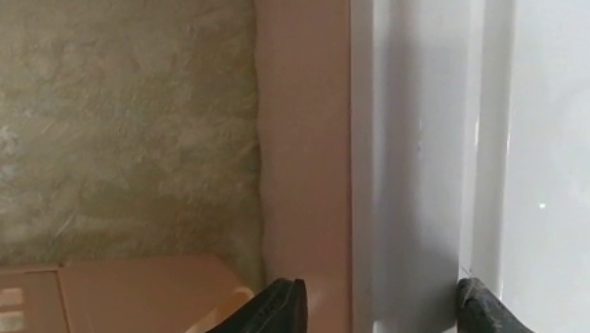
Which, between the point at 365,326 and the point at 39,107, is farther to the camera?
the point at 39,107

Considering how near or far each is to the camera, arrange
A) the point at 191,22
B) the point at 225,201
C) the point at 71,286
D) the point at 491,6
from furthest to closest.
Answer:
the point at 225,201
the point at 191,22
the point at 71,286
the point at 491,6

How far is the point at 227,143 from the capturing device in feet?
0.910

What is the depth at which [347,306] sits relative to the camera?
5.66 inches

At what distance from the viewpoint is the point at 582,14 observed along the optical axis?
5.40 inches

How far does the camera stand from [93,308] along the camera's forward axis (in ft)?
0.727

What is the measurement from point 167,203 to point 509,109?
176 mm

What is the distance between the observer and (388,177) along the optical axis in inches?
5.02

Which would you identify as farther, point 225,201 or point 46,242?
point 225,201

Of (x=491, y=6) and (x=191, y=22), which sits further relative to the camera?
(x=191, y=22)

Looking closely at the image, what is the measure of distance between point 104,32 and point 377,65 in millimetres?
157

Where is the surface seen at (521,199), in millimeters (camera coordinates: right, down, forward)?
(57, 8, 141)

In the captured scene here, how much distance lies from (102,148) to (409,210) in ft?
0.541

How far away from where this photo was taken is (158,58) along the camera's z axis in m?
0.259

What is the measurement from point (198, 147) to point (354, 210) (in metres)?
0.148

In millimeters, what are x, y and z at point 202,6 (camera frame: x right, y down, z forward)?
(-37, -66, 261)

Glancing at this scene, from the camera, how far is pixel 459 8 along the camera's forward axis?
0.123 metres

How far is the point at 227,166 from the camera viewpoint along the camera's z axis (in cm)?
28.0

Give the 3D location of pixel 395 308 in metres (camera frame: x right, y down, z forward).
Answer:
(0.023, 0.033, 0.134)

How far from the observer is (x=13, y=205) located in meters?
0.250

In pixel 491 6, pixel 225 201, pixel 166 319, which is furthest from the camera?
pixel 225 201

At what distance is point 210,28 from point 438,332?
0.571ft
